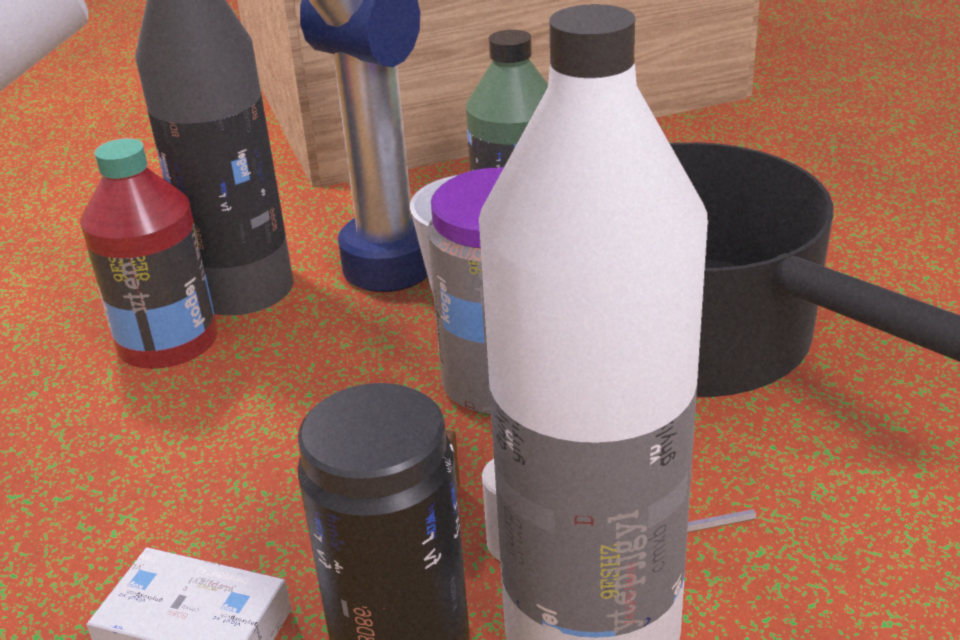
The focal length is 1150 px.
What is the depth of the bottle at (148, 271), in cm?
76.3
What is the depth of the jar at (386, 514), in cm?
49.9
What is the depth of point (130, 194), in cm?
72.1
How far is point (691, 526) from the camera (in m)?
0.621
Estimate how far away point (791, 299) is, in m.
0.695
